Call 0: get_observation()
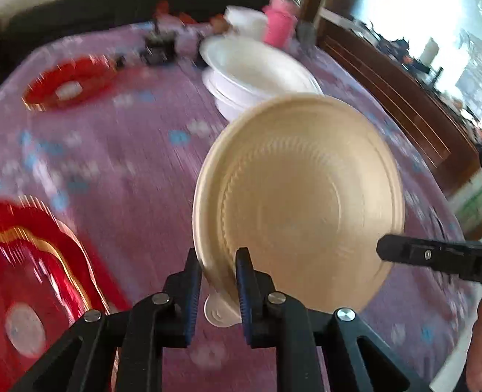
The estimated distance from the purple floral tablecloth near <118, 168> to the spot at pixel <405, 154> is 49.0 centimeters.
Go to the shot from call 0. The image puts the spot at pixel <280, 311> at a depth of 7.0 centimeters.
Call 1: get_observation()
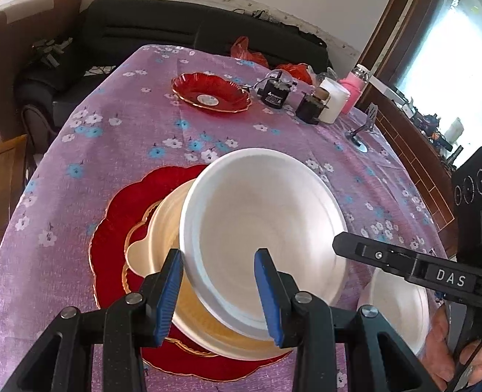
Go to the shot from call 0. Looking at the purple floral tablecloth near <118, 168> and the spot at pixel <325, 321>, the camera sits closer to the spot at pixel <325, 321>.
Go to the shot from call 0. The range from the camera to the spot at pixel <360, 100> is 42.9 centimeters.
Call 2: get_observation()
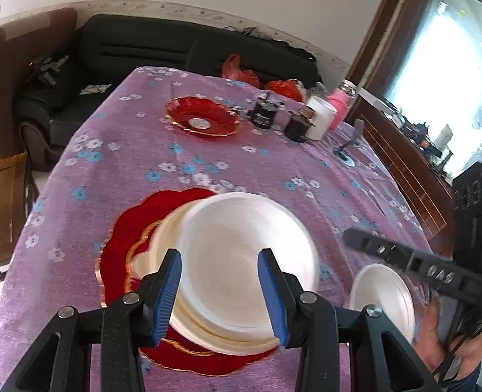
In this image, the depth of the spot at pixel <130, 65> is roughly 115.2 centimeters.
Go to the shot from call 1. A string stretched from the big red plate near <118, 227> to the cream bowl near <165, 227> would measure 6.6 centimeters.
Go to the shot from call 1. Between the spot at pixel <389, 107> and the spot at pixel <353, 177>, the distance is 116.7 centimeters.
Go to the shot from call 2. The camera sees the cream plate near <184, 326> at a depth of 13.1 centimeters.
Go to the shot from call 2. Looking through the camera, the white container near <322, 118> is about 56.6 centimeters away.
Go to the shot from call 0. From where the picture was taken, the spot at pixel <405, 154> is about 36.3 centimeters away.
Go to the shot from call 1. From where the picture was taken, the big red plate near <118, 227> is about 17.1 centimeters away.
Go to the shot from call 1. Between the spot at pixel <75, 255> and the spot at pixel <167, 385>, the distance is 14.5 centimeters.
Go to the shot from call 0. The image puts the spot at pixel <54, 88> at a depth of 24.5 centimeters.
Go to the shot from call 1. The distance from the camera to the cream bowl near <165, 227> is 13.7 centimeters.
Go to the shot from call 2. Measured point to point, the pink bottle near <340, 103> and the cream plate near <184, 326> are 77.0 centimeters apart.
